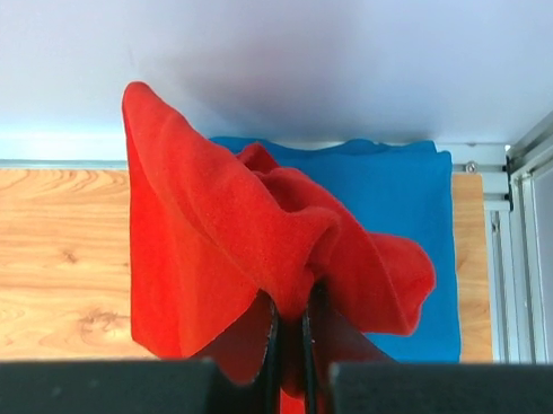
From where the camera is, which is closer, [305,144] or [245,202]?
[245,202]

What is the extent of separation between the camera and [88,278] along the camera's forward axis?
0.421 meters

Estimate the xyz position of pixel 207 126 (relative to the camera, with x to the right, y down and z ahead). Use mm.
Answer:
(-65, -75, 419)

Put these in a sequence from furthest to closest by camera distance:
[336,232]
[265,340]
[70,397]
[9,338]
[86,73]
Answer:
[9,338] → [86,73] → [336,232] → [265,340] → [70,397]

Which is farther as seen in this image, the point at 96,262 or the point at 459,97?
the point at 96,262

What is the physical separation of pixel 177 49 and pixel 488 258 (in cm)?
33.7

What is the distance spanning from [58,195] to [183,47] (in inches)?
9.23

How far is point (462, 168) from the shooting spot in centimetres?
43.9

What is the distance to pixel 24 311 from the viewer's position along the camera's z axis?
417 millimetres

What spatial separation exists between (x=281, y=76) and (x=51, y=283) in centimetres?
29.3

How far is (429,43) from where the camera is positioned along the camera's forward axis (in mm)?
283

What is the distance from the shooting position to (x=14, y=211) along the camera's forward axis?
0.443 meters

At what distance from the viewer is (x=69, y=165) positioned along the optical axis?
45.2cm

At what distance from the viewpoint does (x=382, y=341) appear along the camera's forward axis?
14.49 inches

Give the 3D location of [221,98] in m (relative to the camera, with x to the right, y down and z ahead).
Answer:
(-0.044, -0.088, 0.363)

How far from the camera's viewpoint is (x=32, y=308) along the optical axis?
0.417 metres

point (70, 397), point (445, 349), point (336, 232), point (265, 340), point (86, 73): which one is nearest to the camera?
point (70, 397)

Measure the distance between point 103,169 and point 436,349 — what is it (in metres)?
0.359

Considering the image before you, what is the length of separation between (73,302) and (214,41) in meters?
0.280

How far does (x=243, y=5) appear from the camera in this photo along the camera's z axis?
25.6cm

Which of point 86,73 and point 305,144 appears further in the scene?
point 305,144

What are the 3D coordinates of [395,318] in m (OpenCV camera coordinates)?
(0.040, 0.038, 0.144)

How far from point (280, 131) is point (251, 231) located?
0.304 metres
